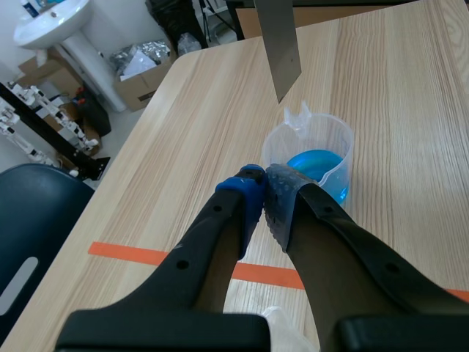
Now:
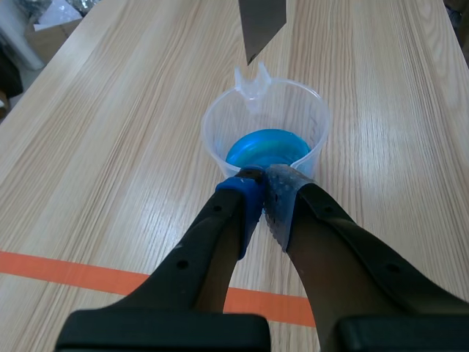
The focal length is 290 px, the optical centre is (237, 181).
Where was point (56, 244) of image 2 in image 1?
[160, 241]
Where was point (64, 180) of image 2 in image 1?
[162, 196]
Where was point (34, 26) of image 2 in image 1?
[120, 77]
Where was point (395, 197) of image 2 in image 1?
[421, 199]
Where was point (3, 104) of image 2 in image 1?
[97, 142]
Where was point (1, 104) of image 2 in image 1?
[96, 142]
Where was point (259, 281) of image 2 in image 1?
hidden
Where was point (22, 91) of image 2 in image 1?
[110, 130]
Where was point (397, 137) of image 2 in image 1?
[424, 150]
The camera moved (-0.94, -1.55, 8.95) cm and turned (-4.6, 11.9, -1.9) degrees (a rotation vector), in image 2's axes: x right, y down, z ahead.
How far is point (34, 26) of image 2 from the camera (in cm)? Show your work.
Same point in image 1: (120, 77)
Lens distortion: small
With the camera's turn undone = (120, 77) rotated by (4.6, -11.9, 1.9) degrees = (41, 30)
Shift in x = 41 - 34 = 7 px, too small to triangulate
Depth ≈ 176.5 cm
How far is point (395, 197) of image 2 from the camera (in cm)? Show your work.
Same point in image 1: (421, 199)
Lens distortion: small
With the camera's turn undone = (421, 199) rotated by (4.6, -11.9, 1.9) degrees = (345, 180)
Shift in x = 345 - 395 = -50 px
Pixels from centre = 345 - 237 = 108 px
Depth = (focal length · move right - pixels from centre · move ahead) / shift = (290 · (-0.94) - 108 · 8.95) / (-50) = (-272.6 - 966.6) / (-50) = -1239.2 / (-50) = 24.8 cm
